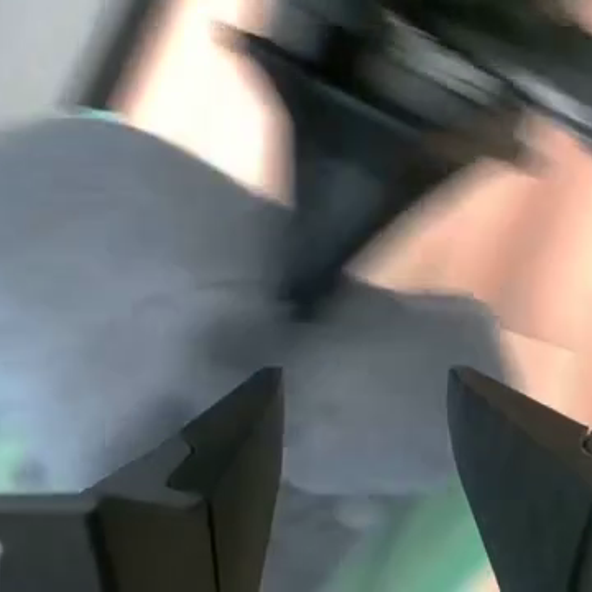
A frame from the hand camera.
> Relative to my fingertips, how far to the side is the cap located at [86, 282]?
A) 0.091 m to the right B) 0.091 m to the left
B
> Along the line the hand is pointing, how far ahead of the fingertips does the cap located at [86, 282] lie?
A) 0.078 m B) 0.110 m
A
